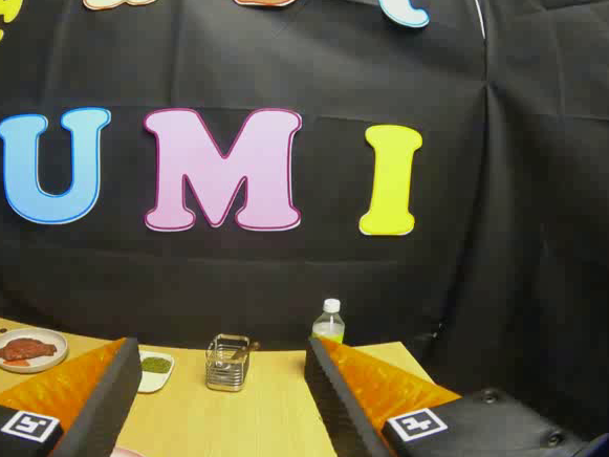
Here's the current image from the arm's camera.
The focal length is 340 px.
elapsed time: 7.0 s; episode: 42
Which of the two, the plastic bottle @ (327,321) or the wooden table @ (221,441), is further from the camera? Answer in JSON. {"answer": "plastic bottle"}
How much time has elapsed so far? 7.0 seconds have elapsed.
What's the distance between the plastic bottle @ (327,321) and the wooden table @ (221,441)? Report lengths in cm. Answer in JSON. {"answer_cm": 31.8}
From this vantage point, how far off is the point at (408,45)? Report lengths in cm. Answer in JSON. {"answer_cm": 83.4}
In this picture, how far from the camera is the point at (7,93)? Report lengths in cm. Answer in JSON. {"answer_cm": 59.8}
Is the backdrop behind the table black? Yes, the backdrop is black.
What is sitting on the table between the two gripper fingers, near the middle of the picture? A small metal wire basket
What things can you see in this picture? Colourful letters, black cloth, table, bottle, wire basket, dishes of food, gripper fingers
